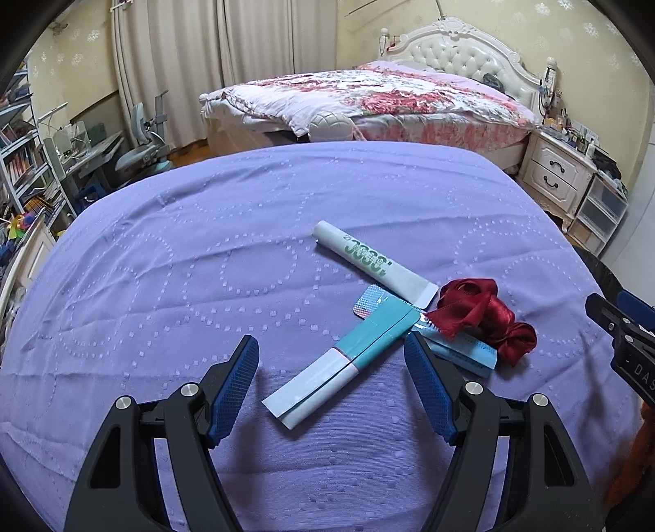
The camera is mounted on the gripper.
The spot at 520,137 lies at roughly one hundred two centimetres from the camera.
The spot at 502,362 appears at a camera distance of twelve centimetres.
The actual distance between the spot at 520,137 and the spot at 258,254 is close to one hundred sixty-seven centimetres.
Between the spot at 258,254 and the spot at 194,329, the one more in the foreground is the spot at 194,329.
